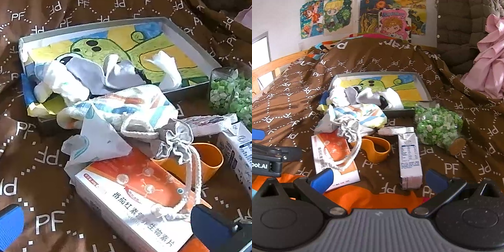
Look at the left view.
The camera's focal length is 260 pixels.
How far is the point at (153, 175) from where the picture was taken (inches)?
10.5 inches
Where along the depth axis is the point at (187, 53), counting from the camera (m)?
0.543 metres
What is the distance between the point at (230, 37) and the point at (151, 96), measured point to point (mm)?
340 millimetres
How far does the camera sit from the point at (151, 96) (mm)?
351 millimetres
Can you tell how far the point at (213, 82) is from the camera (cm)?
41.0 centimetres
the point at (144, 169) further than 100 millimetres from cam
yes
